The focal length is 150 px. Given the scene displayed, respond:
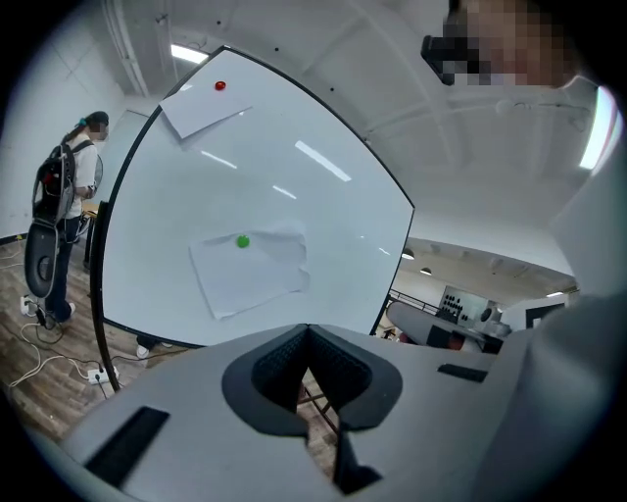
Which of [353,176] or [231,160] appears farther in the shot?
[353,176]

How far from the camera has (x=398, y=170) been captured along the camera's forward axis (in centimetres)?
247.2

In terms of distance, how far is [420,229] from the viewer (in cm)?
252.9

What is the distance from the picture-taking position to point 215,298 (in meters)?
0.32

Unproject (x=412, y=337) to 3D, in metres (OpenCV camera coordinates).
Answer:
(0.099, 0.086, 0.117)

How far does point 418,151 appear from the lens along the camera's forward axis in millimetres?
1867

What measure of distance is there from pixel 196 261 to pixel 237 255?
3.81 inches

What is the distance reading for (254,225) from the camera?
343mm

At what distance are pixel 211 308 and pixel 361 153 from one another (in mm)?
687

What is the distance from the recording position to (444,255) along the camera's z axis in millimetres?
4127

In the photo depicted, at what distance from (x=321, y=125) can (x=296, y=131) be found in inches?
3.86

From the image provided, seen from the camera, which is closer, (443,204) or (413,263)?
(443,204)

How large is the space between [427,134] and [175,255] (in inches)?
115.81

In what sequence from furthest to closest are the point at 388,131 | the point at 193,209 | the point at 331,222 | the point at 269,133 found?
the point at 388,131
the point at 331,222
the point at 269,133
the point at 193,209

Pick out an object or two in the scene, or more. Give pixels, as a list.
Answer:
- red magnet [219, 86]

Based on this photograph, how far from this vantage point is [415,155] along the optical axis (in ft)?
6.47

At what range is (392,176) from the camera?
60.4 centimetres

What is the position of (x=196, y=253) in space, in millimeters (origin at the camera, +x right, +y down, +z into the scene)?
(-261, 5, 282)
